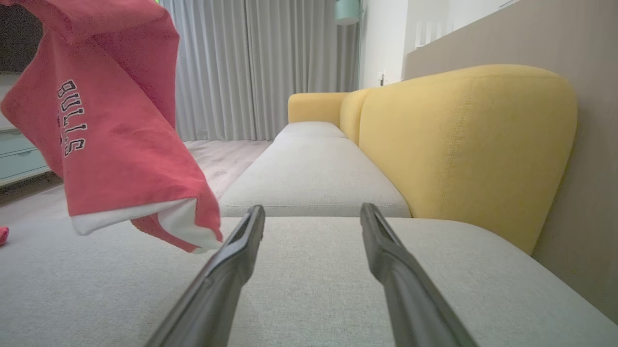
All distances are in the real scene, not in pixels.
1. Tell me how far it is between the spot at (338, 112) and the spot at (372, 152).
172.8 cm
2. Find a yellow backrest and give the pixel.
(463, 144)
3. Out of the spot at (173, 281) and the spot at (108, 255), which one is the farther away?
the spot at (108, 255)
